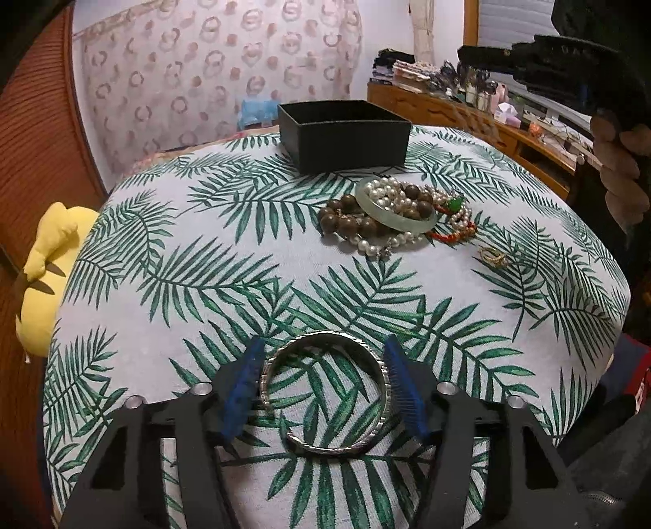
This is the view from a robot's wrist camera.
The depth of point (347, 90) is 1739 millimeters.
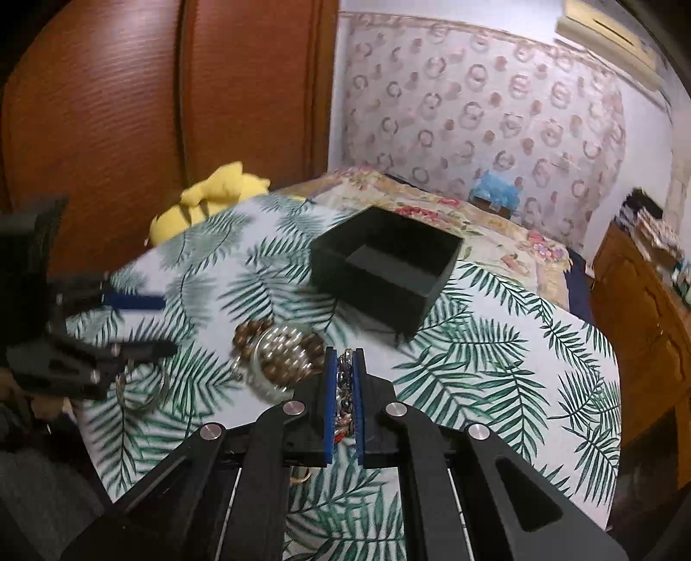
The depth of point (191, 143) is 746 millimeters.
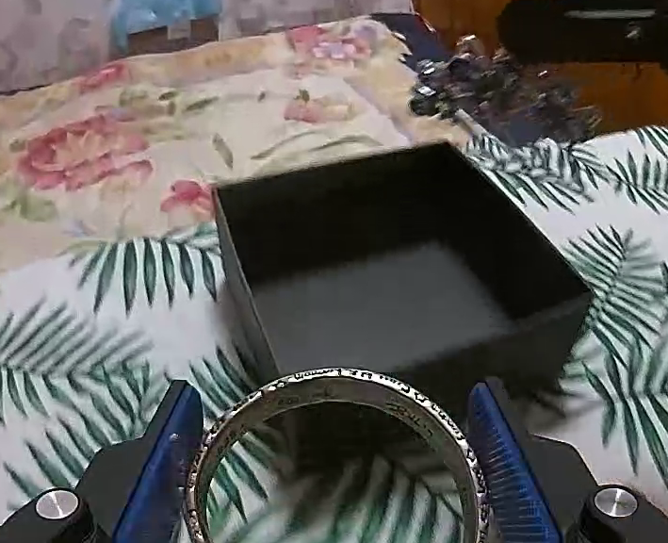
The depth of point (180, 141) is 1007 millimeters.
